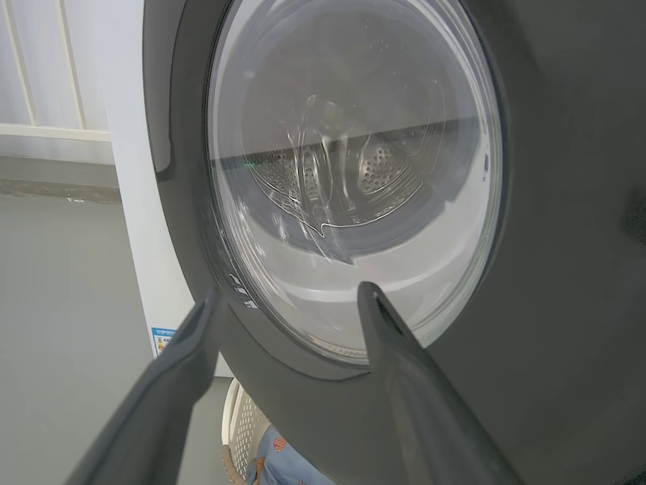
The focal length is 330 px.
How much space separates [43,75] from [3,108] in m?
0.221

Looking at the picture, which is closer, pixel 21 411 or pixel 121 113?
pixel 121 113

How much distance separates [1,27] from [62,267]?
86.5 centimetres

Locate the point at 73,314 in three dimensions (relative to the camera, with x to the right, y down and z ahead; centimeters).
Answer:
(-55.2, 16.0, 69.2)

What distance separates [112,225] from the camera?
1.028 meters

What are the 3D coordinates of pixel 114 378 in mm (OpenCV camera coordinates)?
(-379, 248, 579)

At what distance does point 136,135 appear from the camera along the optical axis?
380 mm

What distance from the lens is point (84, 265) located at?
0.839 meters

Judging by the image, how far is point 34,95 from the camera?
107.4cm

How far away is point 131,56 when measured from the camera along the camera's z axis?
1.112 feet

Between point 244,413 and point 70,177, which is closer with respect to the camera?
point 244,413

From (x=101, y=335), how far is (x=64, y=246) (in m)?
0.412

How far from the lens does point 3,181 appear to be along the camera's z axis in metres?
1.080

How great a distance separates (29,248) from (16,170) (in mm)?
529

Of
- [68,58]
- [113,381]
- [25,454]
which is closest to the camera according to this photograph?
[25,454]

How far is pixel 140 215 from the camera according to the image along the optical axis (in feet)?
1.415

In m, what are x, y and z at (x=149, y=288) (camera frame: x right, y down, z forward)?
(-0.267, 0.072, 0.493)

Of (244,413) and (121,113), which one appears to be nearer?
(121,113)

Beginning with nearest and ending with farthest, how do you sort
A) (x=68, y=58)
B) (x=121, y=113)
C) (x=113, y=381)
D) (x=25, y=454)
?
1. (x=121, y=113)
2. (x=25, y=454)
3. (x=113, y=381)
4. (x=68, y=58)

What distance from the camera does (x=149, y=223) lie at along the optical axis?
43.6cm

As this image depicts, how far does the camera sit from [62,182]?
1.110m

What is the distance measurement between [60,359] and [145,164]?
466mm

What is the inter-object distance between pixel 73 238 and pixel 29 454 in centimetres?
66.6
